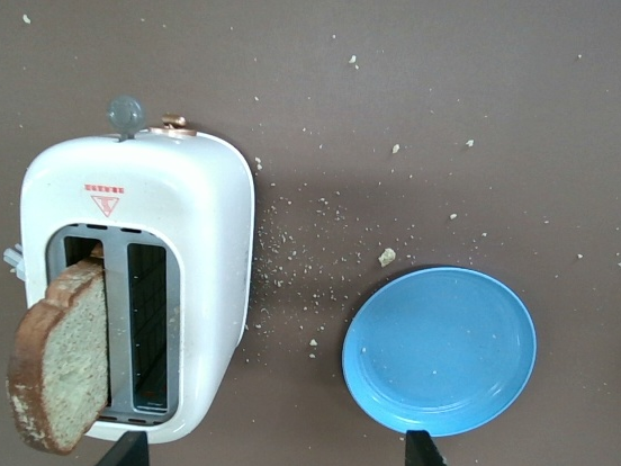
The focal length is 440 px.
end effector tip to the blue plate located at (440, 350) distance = 34.1 cm
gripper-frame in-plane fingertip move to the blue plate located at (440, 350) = right by 15.4 cm, down by 4.5 cm
